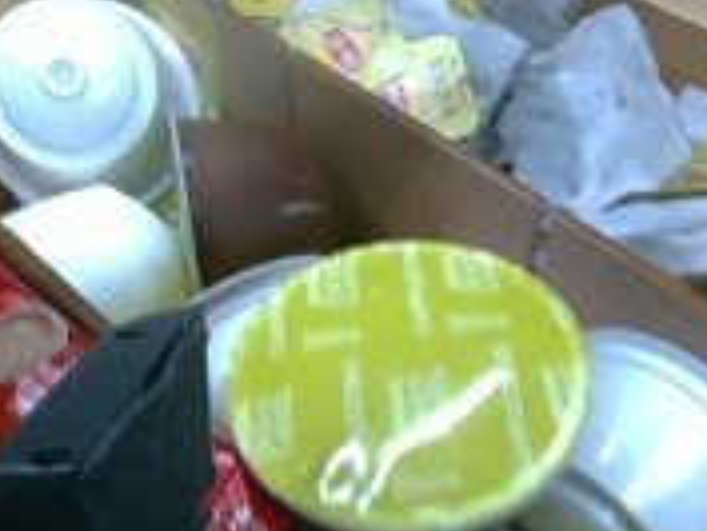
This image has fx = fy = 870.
yellow capsule pixel: (x=409, y=385)
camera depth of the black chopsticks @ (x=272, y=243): Not visible.
the spot at pixel (x=549, y=101) distance from viewpoint: 19.4 centimetres.
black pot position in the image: Not visible.
